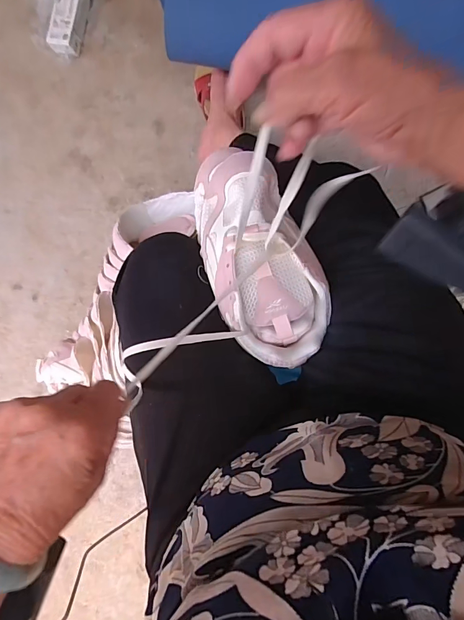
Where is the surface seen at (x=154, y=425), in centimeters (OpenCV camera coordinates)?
(-7.5, 11.1, 36.7)

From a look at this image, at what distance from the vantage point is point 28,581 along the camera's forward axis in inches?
7.76

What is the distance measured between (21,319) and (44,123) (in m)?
0.420

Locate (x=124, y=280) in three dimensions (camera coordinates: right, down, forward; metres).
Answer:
(-0.127, -0.035, 0.451)

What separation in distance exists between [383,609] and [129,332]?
1.080ft

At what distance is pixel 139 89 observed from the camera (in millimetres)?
798

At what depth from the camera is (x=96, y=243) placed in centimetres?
81.3

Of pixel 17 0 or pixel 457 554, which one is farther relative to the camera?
pixel 17 0

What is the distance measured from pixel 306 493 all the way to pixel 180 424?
0.140 metres

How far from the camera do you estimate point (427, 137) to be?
18.8 centimetres

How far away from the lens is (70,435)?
200mm

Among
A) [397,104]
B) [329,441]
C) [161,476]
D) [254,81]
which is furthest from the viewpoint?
[161,476]

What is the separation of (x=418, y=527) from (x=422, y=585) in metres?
0.031

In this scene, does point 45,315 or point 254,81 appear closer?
point 254,81

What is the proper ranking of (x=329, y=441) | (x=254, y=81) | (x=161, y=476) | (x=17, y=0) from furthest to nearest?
(x=17, y=0)
(x=161, y=476)
(x=329, y=441)
(x=254, y=81)

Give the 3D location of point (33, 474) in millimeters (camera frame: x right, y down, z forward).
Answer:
(-101, 84, 195)

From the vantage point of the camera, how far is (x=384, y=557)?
0.194m

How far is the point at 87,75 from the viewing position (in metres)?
0.804

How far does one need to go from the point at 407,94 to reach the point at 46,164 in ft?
2.715

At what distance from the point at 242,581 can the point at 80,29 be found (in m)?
0.993

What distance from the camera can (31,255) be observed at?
0.824 meters

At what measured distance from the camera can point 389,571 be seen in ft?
0.621

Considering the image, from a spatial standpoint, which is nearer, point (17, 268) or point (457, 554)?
point (457, 554)
